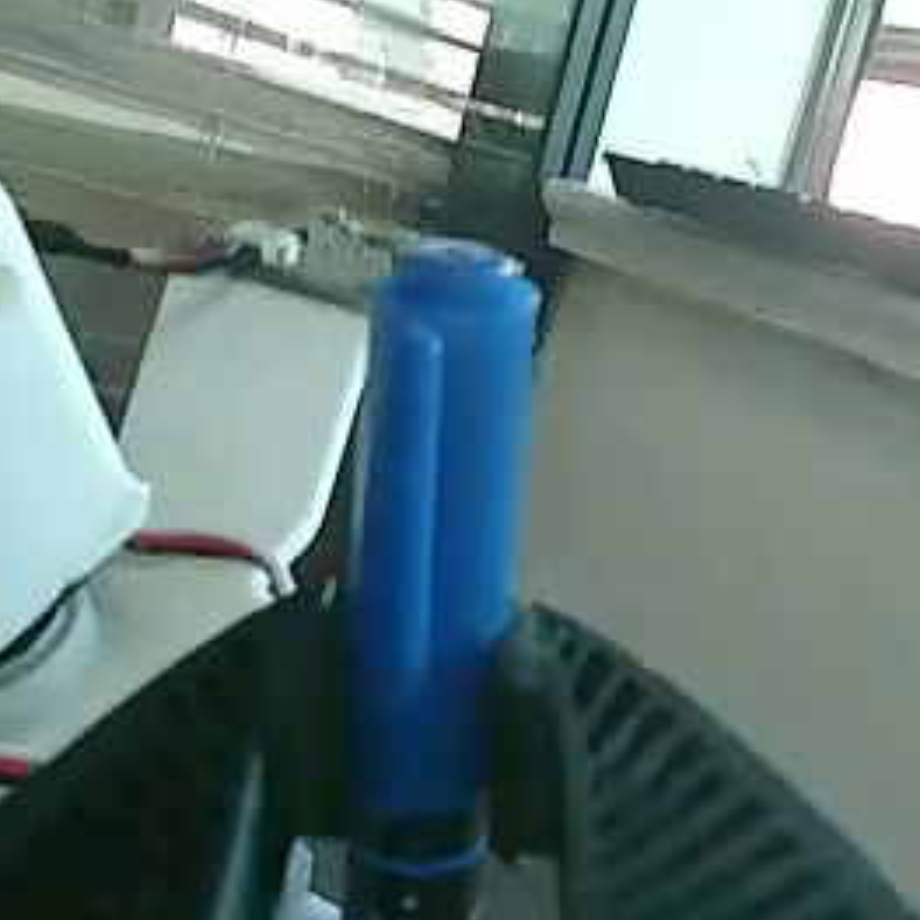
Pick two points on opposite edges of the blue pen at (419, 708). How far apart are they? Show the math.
True size ≈ 1.0 cm
Edge pixels: (351, 702), (487, 714)
Size in pixels = √((487 - 351)² + (714 - 702)²) = 137 px
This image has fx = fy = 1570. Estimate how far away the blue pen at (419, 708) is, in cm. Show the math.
Distance = focal length × true size / size in pixels = 1570 × 1.0 / 137 = 11.5 cm
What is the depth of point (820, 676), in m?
0.62
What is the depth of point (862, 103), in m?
0.76
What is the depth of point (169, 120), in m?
0.66
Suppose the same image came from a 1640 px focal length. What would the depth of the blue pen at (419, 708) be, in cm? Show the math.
Distance = focal length × true size / size in pixels = 1640 × 1.0 / 137 = 12.0 cm
